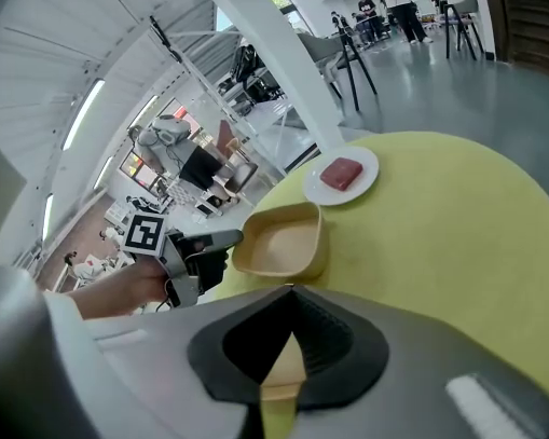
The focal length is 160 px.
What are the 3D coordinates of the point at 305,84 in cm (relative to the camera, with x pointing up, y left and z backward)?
(95.6, -20.1, -92.2)

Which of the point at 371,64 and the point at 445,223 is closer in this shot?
the point at 445,223

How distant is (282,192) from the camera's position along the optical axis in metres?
0.380

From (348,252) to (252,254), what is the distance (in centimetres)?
18.5

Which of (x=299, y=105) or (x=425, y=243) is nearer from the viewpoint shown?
(x=425, y=243)

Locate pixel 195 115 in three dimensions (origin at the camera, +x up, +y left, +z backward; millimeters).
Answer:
(3086, 2490, -4236)

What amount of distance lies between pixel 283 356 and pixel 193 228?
290.0cm

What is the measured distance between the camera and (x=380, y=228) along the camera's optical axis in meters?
0.197

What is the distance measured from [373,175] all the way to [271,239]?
219mm

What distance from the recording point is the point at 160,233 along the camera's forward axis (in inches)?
8.66

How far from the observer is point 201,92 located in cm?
385.6

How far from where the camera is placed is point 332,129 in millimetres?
1183

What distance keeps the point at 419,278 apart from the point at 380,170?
0.184 metres

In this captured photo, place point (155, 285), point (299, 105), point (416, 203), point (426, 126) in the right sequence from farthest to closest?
point (299, 105)
point (426, 126)
point (155, 285)
point (416, 203)

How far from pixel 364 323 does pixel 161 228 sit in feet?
0.871

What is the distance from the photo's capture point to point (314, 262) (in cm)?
19.9

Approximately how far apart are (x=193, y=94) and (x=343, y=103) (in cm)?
476.0

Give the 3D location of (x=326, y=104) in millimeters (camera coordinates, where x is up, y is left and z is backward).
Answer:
(894, -385, -1040)

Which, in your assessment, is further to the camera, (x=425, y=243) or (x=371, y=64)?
(x=371, y=64)

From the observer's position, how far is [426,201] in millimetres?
166

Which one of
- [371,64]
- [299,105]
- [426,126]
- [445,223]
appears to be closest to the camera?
[445,223]

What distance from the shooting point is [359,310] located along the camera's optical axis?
7.0 cm

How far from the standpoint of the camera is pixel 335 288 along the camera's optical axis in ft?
0.654
